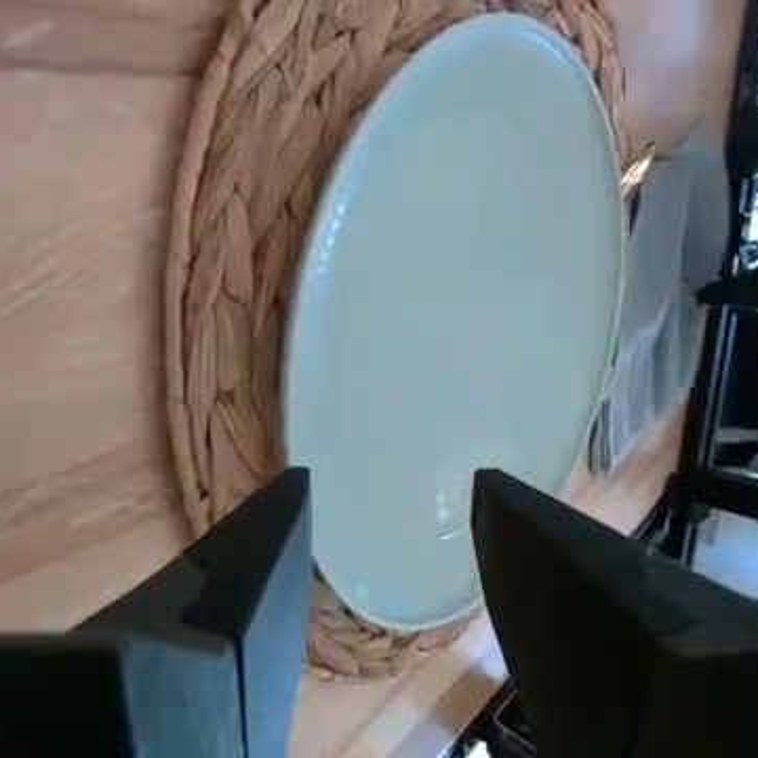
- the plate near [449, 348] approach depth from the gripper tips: 20 cm
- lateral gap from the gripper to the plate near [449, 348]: right 4 cm
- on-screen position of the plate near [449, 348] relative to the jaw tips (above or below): above
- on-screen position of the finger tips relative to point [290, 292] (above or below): below
